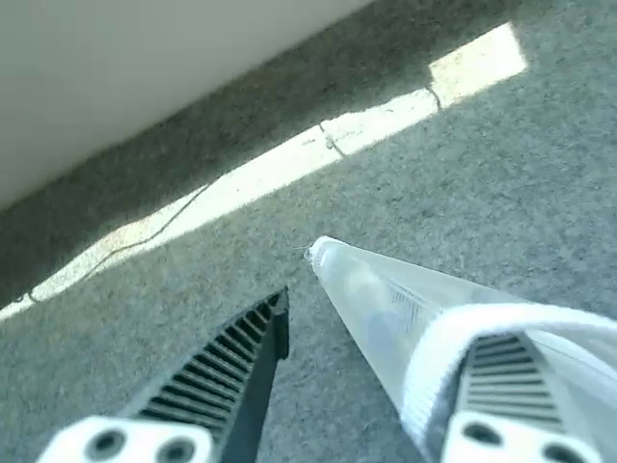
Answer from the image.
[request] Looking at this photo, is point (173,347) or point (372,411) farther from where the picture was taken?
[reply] Comparing how far point (173,347) and point (372,411) are from the camera, the farther is point (173,347).
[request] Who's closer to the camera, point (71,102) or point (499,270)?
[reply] In the depth comparison of point (71,102) and point (499,270), the closer one is point (499,270).
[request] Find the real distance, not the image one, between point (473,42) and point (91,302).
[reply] Going straight from point (473,42) to point (91,302) covers 41.3cm.
